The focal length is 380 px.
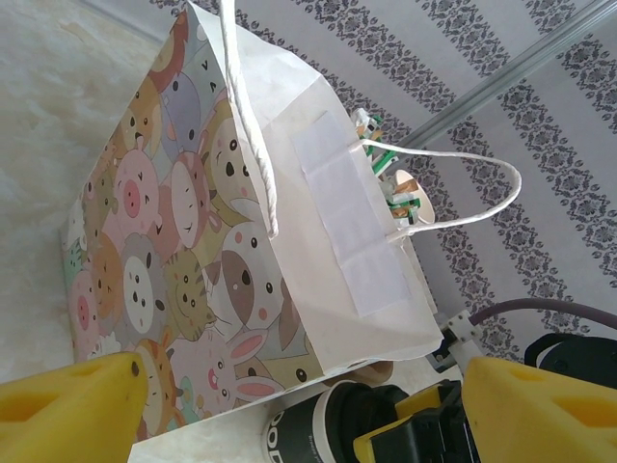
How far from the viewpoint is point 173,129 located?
0.222m

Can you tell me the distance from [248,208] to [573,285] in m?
0.790

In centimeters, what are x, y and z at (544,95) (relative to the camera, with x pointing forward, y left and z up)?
(82.0, -53.0, 30.3)

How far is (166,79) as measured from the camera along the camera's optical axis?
22.5 cm

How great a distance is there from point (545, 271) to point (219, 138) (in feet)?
2.616

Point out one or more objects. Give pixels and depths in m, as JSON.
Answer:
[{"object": "cup", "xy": [309, 434], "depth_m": 0.347}]

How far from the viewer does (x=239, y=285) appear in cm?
17.3

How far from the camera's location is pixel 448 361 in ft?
0.960

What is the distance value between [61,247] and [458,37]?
2.638 feet

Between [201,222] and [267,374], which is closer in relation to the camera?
[267,374]

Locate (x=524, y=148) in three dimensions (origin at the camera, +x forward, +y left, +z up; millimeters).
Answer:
(832, -493, 192)

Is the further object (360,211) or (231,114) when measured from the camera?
(360,211)

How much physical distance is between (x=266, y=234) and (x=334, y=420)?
245mm

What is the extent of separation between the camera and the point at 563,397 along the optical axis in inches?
2.74

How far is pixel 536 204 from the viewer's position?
0.797m

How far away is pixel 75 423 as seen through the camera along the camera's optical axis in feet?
0.218

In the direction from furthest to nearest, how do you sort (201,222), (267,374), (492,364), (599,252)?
(599,252) → (201,222) → (267,374) → (492,364)

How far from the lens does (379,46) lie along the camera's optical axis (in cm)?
75.1
